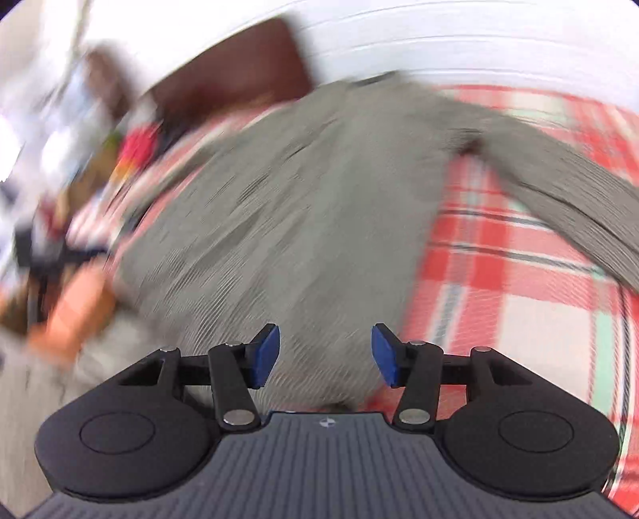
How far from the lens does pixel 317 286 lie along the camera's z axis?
25.4 cm

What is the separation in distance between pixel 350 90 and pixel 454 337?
508mm

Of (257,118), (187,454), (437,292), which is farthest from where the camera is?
(257,118)

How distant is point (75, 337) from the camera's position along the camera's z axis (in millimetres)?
709

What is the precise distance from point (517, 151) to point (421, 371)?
0.312 metres

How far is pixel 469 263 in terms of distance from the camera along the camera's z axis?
22.0 cm

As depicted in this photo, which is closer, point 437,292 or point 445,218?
point 437,292

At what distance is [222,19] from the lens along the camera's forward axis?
563mm

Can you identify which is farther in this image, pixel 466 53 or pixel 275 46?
pixel 275 46

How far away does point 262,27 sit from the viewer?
1.763ft

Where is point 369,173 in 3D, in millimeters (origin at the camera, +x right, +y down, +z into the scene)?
(51, -99, 340)

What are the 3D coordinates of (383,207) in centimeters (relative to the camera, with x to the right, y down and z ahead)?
(5.8, -5.1, 29.5)

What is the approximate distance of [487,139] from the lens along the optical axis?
0.300 m

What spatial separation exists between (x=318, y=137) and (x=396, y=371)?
42.2 centimetres

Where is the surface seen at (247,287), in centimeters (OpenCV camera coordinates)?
(-7.8, 2.9, 28.9)

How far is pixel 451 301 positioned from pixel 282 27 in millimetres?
663

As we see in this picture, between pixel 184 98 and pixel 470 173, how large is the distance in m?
0.972

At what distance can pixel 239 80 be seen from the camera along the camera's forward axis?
69.8cm

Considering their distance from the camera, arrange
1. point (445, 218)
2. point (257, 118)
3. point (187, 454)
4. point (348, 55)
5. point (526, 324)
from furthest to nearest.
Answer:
1. point (257, 118)
2. point (348, 55)
3. point (445, 218)
4. point (526, 324)
5. point (187, 454)

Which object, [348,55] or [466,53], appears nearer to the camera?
[466,53]

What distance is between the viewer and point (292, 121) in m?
0.519

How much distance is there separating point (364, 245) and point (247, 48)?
2.164 feet

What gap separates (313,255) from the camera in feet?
0.926
